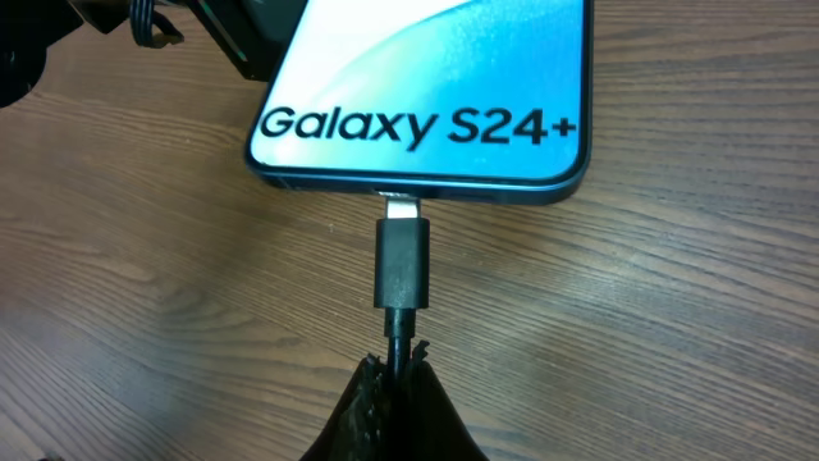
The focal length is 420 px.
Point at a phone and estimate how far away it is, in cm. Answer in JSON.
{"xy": [428, 104], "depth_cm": 8.9}
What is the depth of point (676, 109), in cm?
26.6
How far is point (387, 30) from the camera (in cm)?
10.0
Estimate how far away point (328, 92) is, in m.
0.096
